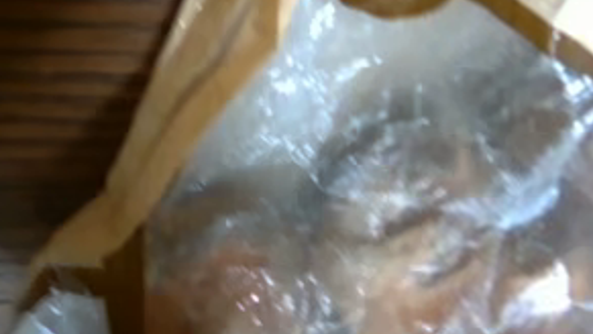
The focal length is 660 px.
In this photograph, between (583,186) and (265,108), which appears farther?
(583,186)

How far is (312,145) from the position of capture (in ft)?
0.36

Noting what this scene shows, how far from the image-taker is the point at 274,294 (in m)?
0.12

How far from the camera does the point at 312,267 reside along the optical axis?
12.3 centimetres

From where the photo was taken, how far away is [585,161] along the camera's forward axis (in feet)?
0.42

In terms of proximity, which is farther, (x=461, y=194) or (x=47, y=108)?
(x=461, y=194)

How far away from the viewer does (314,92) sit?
0.10 metres

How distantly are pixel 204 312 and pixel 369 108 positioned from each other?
45 millimetres

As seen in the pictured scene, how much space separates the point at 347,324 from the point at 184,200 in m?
0.04

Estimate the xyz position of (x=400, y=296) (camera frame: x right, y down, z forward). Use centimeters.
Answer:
(1.9, 2.5, 13.2)

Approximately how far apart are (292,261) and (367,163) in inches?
0.87

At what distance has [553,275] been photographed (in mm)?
140

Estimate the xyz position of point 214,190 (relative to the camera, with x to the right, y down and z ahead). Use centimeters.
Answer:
(-1.4, 0.4, 10.9)

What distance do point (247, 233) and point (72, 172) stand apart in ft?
0.11

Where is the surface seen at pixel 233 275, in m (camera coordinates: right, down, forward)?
(-0.011, 0.019, 0.117)

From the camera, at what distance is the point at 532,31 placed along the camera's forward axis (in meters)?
0.11

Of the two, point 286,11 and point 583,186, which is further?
point 583,186

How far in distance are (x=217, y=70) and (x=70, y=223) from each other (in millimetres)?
36

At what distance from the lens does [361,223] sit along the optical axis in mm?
122

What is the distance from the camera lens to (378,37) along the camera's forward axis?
10.2cm
